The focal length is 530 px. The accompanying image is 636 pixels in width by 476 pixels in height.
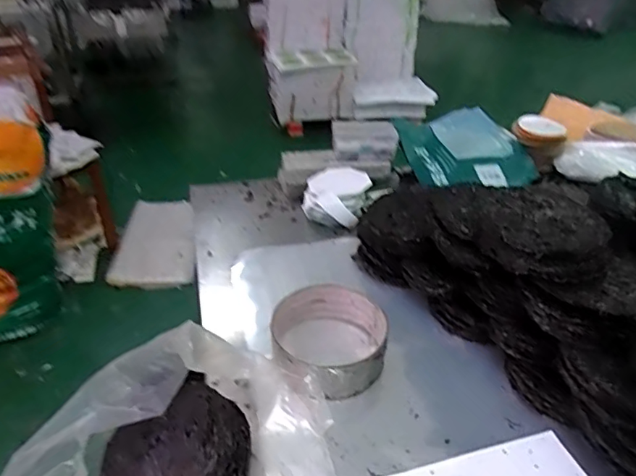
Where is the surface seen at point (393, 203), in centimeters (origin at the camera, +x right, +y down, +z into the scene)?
(16.2, -7.4, 113.0)

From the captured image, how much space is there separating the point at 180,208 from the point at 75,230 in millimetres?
504

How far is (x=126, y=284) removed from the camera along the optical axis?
79.40 inches

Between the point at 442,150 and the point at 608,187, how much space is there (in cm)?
42.3

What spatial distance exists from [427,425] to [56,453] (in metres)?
0.545

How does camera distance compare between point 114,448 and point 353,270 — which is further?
point 353,270

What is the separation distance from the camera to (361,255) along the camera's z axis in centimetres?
120.8

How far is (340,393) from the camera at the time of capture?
2.901ft

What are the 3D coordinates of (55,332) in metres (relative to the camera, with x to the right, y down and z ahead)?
(-0.901, 0.324, 1.814)

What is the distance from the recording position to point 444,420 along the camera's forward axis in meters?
0.859

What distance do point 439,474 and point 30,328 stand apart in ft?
4.891

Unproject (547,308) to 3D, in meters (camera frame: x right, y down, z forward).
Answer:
(0.344, 0.106, 0.793)

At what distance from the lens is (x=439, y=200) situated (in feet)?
3.324

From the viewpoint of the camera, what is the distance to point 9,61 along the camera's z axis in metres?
2.100

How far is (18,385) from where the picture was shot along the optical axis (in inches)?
65.85

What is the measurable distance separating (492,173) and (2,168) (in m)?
1.400

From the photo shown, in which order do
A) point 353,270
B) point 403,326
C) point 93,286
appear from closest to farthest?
point 403,326 → point 353,270 → point 93,286

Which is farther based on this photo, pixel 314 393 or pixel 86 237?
pixel 86 237

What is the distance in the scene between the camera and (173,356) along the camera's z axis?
839 mm

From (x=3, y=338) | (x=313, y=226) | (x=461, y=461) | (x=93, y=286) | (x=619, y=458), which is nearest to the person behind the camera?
(x=619, y=458)

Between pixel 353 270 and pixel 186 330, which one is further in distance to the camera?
pixel 353 270

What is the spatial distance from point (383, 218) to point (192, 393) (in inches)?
21.38

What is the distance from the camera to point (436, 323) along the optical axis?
3.397 feet
